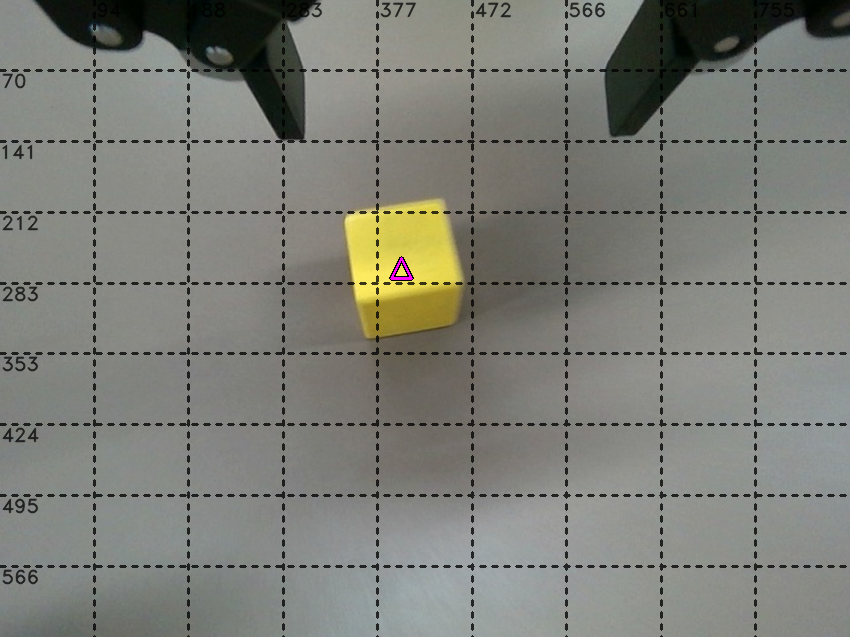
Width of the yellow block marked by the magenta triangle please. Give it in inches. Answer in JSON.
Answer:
{"result_in": 2.0}
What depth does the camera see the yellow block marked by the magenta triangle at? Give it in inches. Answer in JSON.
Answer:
{"result_in": 9.6}
